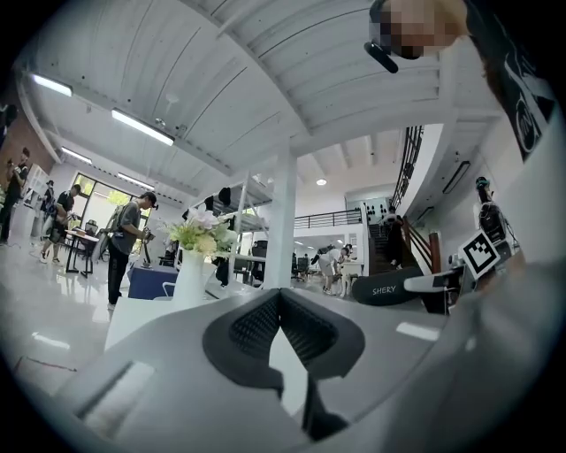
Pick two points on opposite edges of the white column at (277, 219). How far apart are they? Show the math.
True span: about 29.8 cm
Edge pixels: (269, 219), (293, 221)
Span in the image = sqrt((293 - 269)^2 + (221 - 219)^2) = 24 px
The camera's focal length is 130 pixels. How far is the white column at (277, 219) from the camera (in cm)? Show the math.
Depth = focal length * true span / span in the image = 130 * 29.8 / 24 = 161.4 cm
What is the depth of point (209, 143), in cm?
214.6
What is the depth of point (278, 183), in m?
1.784
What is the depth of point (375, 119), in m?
1.235
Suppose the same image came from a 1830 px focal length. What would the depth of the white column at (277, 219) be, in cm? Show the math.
Depth = focal length * true span / span in the image = 1830 * 29.8 / 24 = 2272.2 cm
